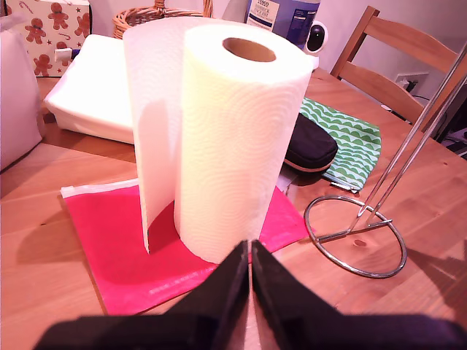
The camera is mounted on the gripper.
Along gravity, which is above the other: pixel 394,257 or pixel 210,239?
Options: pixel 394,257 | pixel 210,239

pixel 210,239

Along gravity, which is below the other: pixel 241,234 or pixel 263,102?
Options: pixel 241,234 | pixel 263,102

pixel 241,234

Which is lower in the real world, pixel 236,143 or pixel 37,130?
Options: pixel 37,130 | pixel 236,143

pixel 37,130

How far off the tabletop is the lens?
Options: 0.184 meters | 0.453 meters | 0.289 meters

0.289 meters

